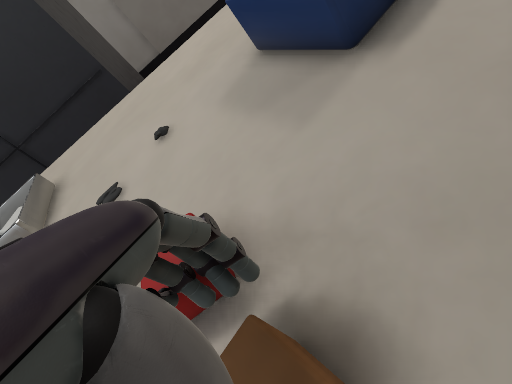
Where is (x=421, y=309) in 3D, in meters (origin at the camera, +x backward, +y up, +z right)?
(-0.178, -0.062, 0.087)

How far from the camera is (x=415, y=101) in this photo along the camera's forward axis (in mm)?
267

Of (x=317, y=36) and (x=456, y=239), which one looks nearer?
(x=456, y=239)

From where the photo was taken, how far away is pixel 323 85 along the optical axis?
35.6 centimetres

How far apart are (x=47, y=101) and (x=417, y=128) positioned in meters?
2.110

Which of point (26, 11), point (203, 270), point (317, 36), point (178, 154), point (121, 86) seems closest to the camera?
point (203, 270)

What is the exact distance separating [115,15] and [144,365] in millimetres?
4238

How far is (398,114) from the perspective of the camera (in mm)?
269

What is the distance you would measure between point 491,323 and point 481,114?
5.46 inches

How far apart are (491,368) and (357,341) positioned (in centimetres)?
6.1

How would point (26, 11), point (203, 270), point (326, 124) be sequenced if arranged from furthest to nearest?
point (26, 11)
point (326, 124)
point (203, 270)

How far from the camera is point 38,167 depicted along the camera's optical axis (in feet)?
6.710

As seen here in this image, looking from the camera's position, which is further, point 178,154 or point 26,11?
point 26,11

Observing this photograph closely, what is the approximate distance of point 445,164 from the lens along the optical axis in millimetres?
219

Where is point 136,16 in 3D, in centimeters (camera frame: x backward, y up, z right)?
(-360.0, 187.9, -127.9)

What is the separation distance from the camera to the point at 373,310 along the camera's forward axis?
0.191 m

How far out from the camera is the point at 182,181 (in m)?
0.412

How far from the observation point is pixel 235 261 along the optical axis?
8.02 inches

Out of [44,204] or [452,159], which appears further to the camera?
[44,204]

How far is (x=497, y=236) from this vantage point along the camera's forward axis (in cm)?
17.7

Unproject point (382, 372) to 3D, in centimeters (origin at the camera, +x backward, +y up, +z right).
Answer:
(-17.1, -9.2, 6.4)

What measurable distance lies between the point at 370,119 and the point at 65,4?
247.8 centimetres

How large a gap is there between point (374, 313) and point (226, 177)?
21.4 cm
